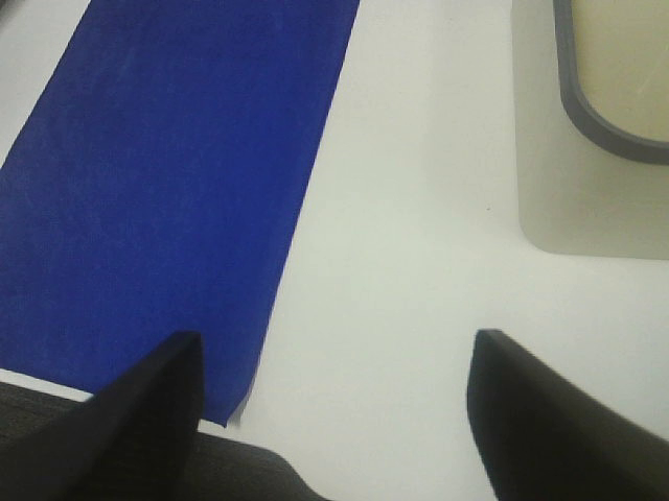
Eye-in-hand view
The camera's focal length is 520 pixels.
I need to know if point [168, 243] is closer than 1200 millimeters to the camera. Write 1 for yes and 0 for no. 1
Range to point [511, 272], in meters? 0.458 meters, roughly.
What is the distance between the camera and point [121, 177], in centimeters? I'd estimate 54.3 centimeters.
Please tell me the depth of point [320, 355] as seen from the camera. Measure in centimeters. Its depth is about 45.4 centimeters.
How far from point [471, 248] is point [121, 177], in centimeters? They're about 35.8 centimeters apart.
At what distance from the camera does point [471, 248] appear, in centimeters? Its depth is about 47.1 centimeters.
